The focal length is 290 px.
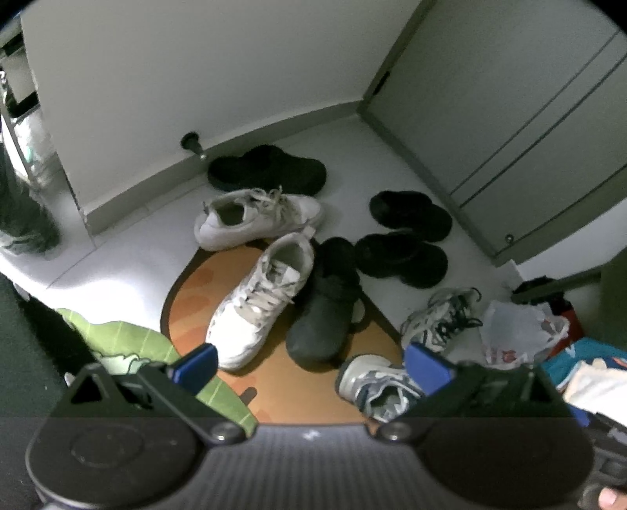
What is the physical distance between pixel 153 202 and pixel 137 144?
16.2 cm

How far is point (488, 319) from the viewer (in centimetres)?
69.2

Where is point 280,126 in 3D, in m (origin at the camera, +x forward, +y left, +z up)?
(0.687, 0.089, 0.384)

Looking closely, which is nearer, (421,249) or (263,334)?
(263,334)

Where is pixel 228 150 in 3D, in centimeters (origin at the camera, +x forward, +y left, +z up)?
(62.2, 20.3, 29.4)

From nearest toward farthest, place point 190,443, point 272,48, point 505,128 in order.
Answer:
point 190,443 < point 272,48 < point 505,128

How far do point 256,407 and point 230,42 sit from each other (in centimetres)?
63.4

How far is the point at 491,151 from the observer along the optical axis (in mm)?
651

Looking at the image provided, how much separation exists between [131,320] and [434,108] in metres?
0.92

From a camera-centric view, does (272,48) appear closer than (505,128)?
Yes

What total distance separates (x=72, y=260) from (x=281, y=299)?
0.45 m

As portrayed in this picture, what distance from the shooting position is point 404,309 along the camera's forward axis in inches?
25.92

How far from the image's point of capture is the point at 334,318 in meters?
0.51

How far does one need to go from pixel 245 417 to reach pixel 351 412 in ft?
0.66

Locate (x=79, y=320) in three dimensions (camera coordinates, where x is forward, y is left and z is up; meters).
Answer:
(0.414, 0.441, -0.085)

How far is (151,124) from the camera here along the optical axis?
405 mm

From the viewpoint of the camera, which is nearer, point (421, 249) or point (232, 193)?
point (232, 193)

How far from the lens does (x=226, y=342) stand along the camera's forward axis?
45.1cm

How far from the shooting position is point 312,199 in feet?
2.05

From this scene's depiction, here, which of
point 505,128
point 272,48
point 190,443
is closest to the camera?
point 190,443

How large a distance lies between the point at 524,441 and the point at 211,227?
0.52 metres

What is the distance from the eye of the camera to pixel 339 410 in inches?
20.12

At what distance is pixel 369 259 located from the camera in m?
0.64
